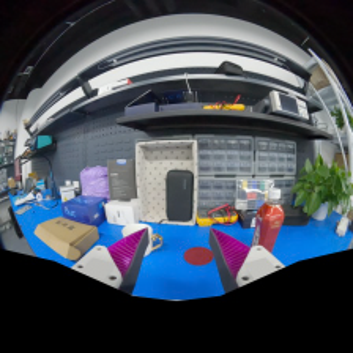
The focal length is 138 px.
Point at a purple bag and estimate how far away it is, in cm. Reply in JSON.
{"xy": [95, 181], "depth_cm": 62.4}
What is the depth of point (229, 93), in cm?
65.9
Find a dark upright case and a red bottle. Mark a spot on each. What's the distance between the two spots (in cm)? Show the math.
Dark upright case: pixel (179, 196), depth ≈ 55.0 cm
Red bottle: pixel (270, 223), depth ≈ 21.3 cm
Gap across the image ≈ 17.8 cm
Depth gap = 55.0 - 21.3 = 33.7 cm
Straight-line distance = sqrt(gap across the image^2 + depth gap^2) = sqrt(17.8^2 + 33.7^2) = 38.1 cm
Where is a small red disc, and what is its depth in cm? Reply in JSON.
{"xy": [197, 254], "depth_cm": 36.0}
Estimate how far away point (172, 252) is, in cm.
37.5
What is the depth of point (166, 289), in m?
0.228
